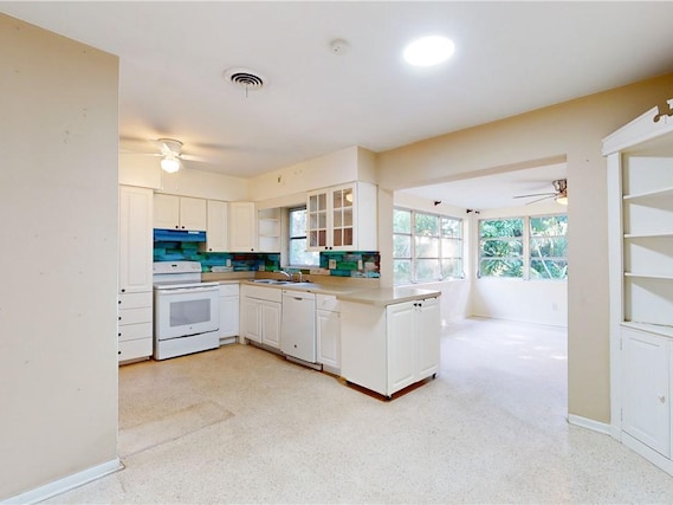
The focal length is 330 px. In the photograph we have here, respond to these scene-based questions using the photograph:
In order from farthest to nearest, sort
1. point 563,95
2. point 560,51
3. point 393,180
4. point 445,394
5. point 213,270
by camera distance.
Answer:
point 213,270, point 393,180, point 445,394, point 563,95, point 560,51

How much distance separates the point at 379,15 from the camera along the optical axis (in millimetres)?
1588

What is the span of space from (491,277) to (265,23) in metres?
6.61

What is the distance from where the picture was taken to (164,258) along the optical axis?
4517mm

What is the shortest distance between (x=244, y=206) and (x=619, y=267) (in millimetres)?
4325

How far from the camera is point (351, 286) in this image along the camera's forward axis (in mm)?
3975

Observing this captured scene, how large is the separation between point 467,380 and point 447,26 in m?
3.01

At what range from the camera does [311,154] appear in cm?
386

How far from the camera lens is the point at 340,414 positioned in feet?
8.57

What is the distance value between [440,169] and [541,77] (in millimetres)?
1173

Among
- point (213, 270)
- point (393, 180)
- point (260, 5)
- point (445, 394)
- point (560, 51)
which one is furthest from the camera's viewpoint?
point (213, 270)

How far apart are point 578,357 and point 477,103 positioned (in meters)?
2.03

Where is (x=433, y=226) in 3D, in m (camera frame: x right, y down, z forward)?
(1.87, -0.50, 6.32)

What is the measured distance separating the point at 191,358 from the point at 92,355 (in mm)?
2312

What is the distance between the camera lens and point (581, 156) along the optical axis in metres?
2.38

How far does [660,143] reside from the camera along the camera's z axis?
203 cm

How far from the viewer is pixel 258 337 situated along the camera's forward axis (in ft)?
14.6

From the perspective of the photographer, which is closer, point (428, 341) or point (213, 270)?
point (428, 341)

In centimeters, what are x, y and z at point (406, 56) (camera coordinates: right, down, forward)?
(41, -114, 191)

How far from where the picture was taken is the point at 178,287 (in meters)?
4.09

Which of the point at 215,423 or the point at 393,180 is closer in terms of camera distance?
the point at 215,423

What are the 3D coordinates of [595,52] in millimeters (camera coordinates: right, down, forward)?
(1469, -1132, 1848)

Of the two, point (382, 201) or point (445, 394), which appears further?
point (382, 201)
